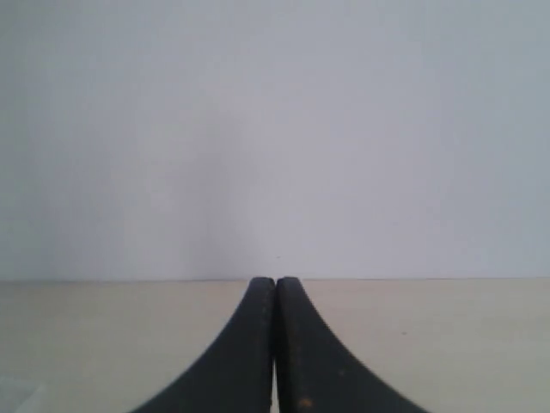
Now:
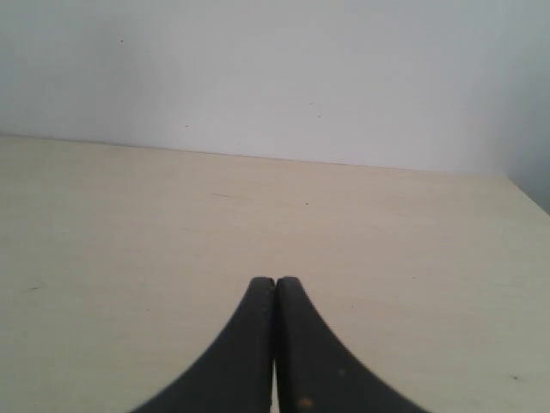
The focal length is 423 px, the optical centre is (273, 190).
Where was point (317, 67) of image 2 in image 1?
[394, 193]
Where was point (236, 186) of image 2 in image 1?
[331, 317]
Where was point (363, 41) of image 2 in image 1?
[435, 165]
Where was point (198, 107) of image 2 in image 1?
[287, 240]
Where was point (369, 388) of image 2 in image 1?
on the gripper
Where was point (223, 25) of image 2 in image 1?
[302, 170]
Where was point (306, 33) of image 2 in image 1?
[379, 165]
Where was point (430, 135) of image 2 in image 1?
[526, 243]
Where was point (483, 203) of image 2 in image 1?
out of view
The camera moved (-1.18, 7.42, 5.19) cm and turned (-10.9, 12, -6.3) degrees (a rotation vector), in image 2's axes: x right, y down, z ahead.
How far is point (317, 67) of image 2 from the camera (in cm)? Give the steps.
Match in image 1: (394, 193)
Lens distortion: small
Without the rotation = (394, 193) rotated by (10.9, -12, 6.3) degrees = (307, 121)
Shift in y = 121 - 67 = 54 px
Pixels from centre = 121 - 190 = -69 px
Depth = (focal length * move down - pixels from centre * move ahead) / shift = (423 * 7.42 - (-69) * 5.19) / 54 = (3138.66 - (-358.11)) / 54 = 3496.77 / 54 = 64.8 cm
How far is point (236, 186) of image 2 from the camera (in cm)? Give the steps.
Match in image 1: (331, 317)
Lens distortion: small
Without the rotation = (331, 317) rotated by (10.9, -12, 6.3) degrees = (232, 233)
Shift in y = 233 - 186 = 47 px
Pixels from centre = 233 - 190 = 43 px
Depth = (focal length * move down - pixels from centre * move ahead) / shift = (423 * 7.42 - 43 * 5.19) / 47 = (3138.66 - 223.17) / 47 = 2915.49 / 47 = 62.0 cm
